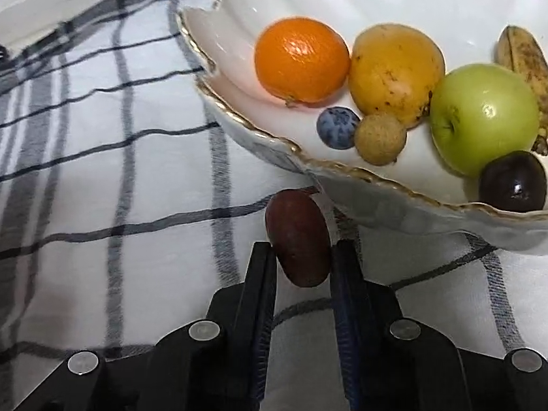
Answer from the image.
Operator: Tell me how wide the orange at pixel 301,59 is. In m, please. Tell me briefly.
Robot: Edge to edge, the orange at pixel 301,59 spans 0.046 m.
